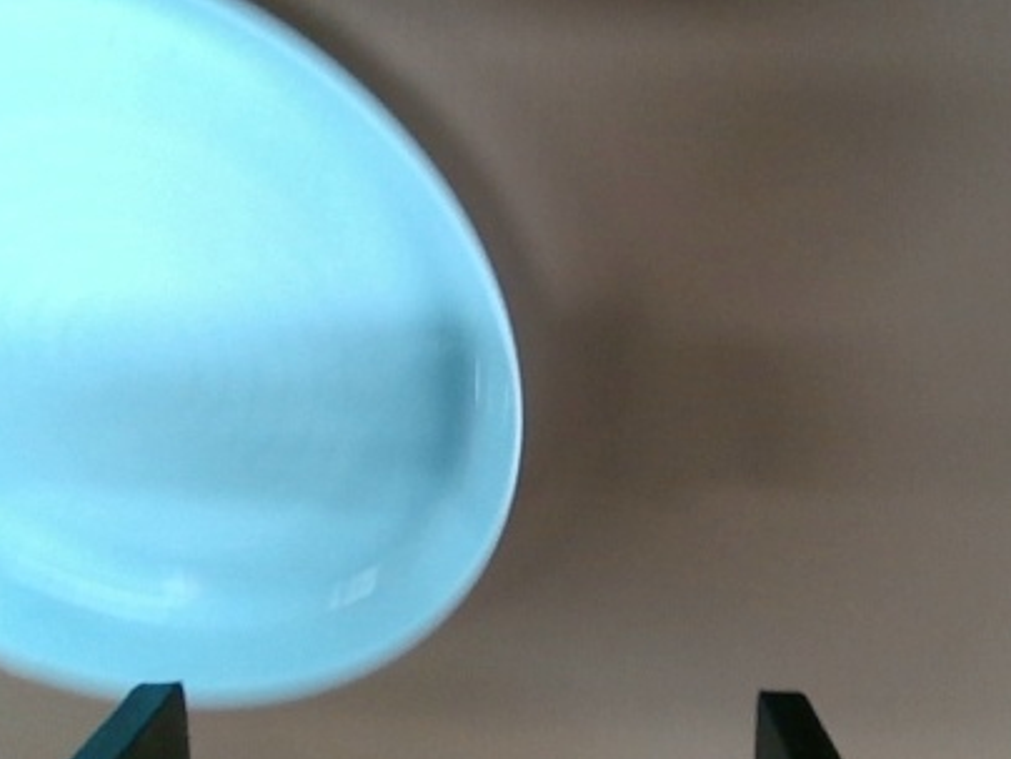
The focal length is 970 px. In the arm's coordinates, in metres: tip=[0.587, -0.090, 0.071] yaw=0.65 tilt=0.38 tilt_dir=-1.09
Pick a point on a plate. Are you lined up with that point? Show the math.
Plate: at (128, 376)
Spot straight below the gripper: (511, 493)
Error right in the image ≈ -0.087 m
Error up in the image ≈ 0.024 m
Image right, in the arm's axes = (cos(yaw), sin(yaw)) = (cos(0.65), sin(0.65)) = (0.796, 0.605)
Image up, in the arm's axes = (-sin(yaw), cos(yaw)) = (-0.605, 0.796)
Move = error right * image right + error up * image up = -0.087 * (0.796, 0.605) + 0.024 * (-0.605, 0.796) = (-0.084, -0.034) m
Target = tip + move = (0.587, -0.090) + (-0.084, -0.034) = (0.503, -0.124) m
Distance to move = sqrt((-0.084)^2 + (-0.034)^2) = 0.091 m
Lined up (within 0.02 m)? 0.091 >= 0.02, so no
